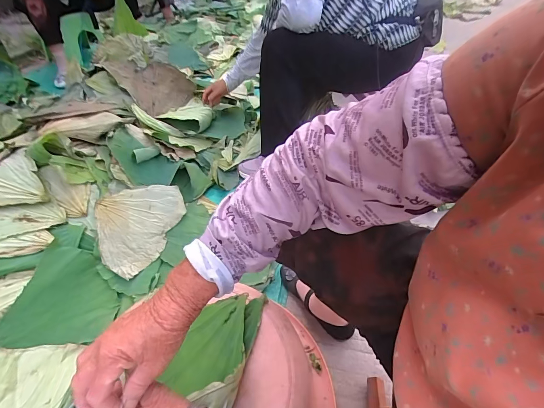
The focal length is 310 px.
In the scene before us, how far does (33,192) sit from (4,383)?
19.81 inches

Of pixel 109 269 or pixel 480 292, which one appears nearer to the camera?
pixel 480 292

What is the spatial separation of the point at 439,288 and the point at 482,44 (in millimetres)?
180

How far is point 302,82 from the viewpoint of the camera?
39.19 inches

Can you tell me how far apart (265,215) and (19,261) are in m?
0.737

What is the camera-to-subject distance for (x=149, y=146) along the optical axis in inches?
42.19

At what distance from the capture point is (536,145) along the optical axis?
17.8cm

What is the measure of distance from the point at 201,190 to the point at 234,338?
627 mm

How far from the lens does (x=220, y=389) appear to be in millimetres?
398

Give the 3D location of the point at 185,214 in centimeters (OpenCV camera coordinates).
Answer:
(-26.1, 3.1, 93.7)

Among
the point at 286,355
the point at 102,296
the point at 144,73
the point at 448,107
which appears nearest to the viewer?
the point at 448,107

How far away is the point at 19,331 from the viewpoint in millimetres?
664

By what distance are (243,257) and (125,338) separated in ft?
0.431

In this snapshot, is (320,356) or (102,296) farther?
(102,296)

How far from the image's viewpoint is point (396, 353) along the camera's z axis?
0.304 metres

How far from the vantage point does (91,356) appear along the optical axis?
0.303 m

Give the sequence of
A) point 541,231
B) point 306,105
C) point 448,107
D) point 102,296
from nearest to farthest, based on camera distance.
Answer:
point 541,231 < point 448,107 < point 102,296 < point 306,105

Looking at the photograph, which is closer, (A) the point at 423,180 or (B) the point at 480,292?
(B) the point at 480,292

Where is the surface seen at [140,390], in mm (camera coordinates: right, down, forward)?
(-128, 183, 303)

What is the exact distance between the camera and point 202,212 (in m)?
0.970

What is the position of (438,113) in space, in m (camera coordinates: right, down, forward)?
(0.117, -0.064, 0.218)

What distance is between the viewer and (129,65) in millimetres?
1312

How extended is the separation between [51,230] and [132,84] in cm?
69.0
